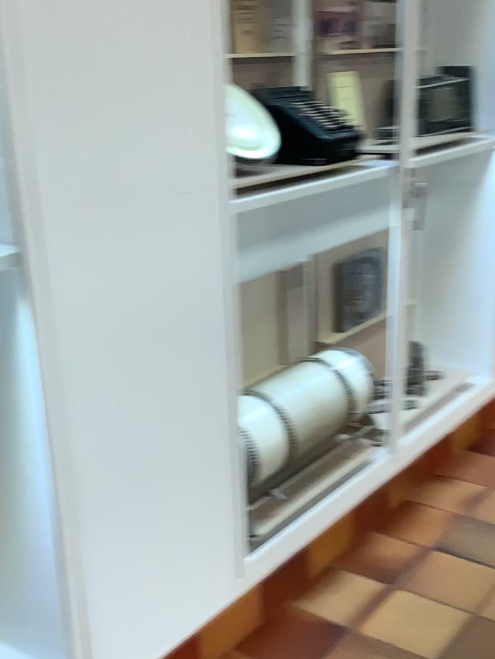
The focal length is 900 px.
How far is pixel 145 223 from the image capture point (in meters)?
1.89

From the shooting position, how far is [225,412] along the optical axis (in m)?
2.15

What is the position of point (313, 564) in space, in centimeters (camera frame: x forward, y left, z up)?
(268, -20, -72)

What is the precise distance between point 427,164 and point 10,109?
82.7 inches

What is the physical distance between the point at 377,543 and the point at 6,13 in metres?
1.88

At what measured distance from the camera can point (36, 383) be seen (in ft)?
5.83

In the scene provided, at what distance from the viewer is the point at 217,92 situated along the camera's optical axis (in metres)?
1.95

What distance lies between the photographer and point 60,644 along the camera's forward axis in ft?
6.43

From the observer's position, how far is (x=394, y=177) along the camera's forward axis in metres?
3.24

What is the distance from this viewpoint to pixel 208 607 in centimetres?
225

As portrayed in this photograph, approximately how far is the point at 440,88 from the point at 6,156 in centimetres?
206

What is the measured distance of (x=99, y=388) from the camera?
1.84 metres

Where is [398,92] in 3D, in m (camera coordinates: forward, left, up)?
(3.15, -0.53, 0.82)

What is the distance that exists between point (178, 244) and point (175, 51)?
0.41m

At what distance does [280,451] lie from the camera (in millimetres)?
2620

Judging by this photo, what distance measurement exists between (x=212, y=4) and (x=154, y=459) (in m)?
0.97

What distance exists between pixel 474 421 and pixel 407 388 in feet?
1.05

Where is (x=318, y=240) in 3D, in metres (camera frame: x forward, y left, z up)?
(3.01, -0.24, 0.30)
